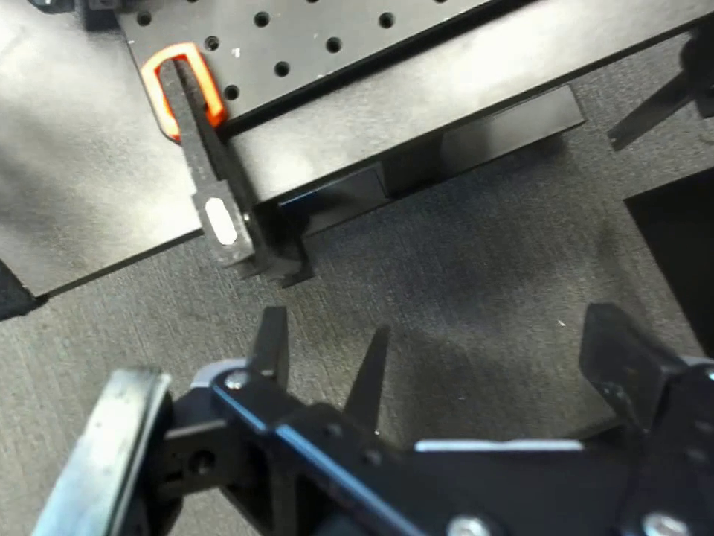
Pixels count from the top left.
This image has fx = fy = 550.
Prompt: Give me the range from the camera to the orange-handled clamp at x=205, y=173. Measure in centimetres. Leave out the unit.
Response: 22.7

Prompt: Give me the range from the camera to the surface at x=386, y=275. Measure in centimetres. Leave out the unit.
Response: 104.2

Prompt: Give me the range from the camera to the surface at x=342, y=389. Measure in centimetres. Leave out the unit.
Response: 105.1

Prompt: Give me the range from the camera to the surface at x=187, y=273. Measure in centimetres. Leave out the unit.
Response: 110.0

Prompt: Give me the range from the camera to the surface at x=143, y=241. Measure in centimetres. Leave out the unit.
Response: 27.5

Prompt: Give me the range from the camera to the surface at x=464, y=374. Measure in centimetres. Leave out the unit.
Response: 101.7

